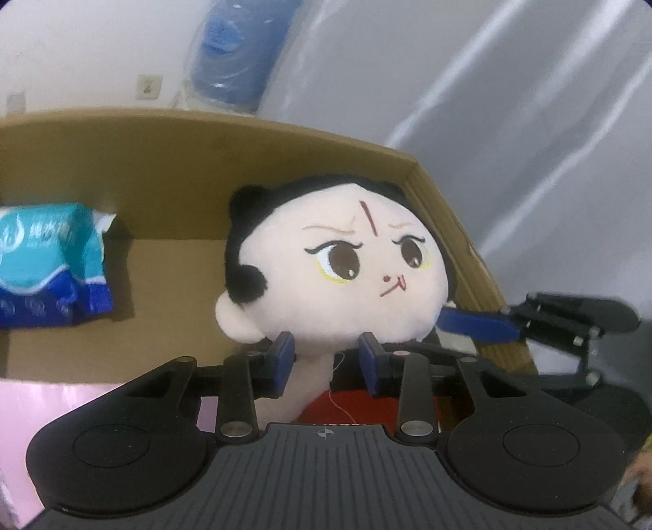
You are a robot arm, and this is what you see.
Q1. I'm trying to figure out if the open cardboard box at 164,163 or point 316,312 is closer to the camera. Which? Use a full sentence.
A1. Comparing how far the open cardboard box at 164,163 and point 316,312 are from the camera, the nearer is point 316,312.

Q2. Please report the distance between the lens and the plush doll at 338,270. [inches] Use a full sentence.
A2. The plush doll at 338,270 has a depth from the camera of 6.2 inches.

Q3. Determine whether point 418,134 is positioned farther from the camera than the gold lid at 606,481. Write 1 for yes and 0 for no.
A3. I'd need a view that shows the gold lid, and this one doesn't.

